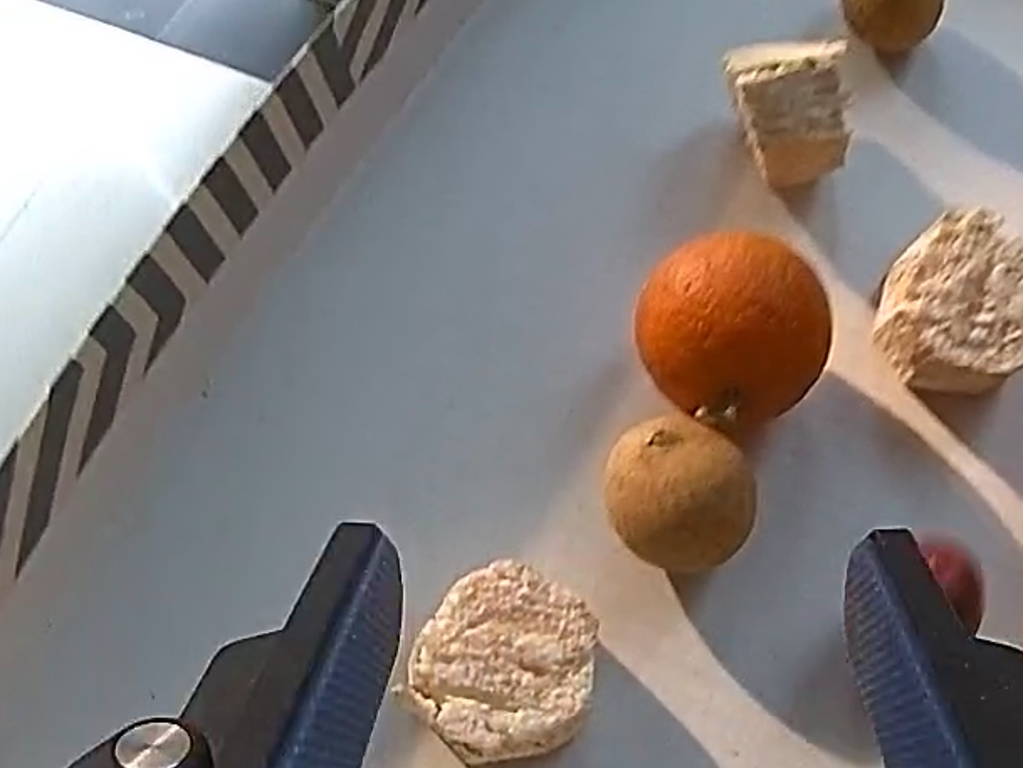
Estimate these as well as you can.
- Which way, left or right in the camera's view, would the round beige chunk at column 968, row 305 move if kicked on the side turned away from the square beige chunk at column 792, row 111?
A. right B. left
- B. left
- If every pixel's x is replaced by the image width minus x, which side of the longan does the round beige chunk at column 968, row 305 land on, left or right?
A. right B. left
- B. left
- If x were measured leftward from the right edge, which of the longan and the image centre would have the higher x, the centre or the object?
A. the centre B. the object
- A. the centre
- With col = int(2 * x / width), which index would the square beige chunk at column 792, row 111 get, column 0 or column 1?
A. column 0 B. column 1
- B. column 1
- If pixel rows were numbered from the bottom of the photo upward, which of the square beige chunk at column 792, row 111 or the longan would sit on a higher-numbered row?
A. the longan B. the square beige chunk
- B. the square beige chunk
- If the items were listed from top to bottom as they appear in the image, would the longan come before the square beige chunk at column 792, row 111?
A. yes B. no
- B. no
